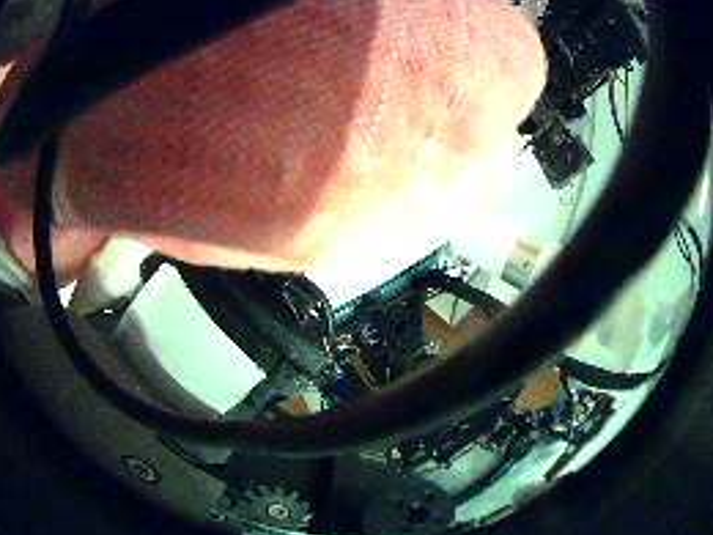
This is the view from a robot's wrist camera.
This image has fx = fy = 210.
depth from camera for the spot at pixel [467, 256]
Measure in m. 0.38
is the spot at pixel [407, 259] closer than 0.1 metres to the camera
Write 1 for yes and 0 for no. 0
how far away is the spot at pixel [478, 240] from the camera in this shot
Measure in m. 0.34
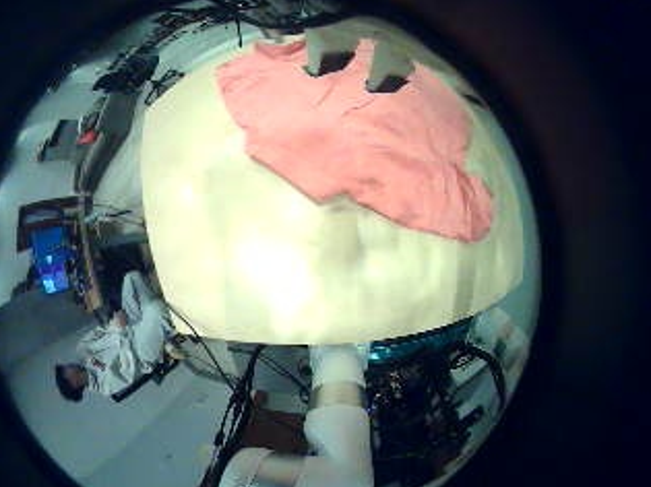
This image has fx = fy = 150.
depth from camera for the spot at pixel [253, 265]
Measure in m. 0.24
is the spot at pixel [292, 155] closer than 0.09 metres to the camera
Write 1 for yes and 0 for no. 0
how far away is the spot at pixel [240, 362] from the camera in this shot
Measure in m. 0.44
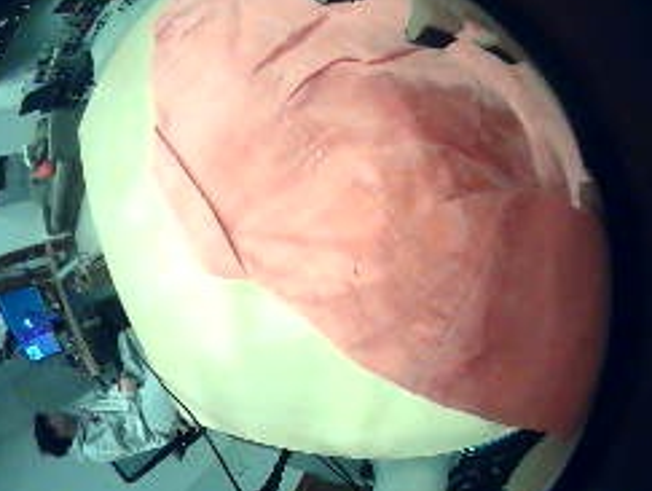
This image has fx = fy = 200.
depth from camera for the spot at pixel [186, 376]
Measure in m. 0.21
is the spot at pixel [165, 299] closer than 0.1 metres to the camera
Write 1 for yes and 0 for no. 0
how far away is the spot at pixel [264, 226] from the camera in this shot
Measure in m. 0.15
